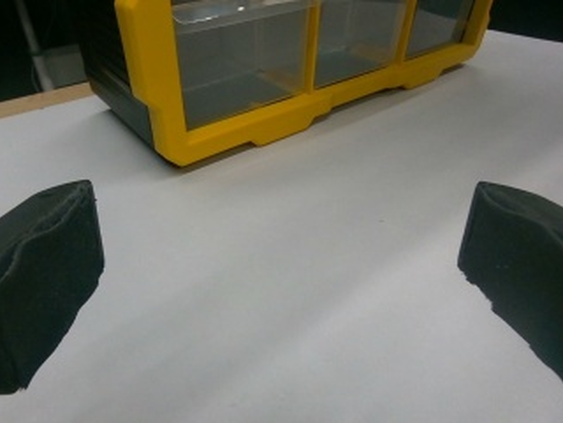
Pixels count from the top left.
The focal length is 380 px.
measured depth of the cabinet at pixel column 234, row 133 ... 11 inches.
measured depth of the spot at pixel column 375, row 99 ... 15 inches.
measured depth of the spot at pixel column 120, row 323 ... 7 inches.
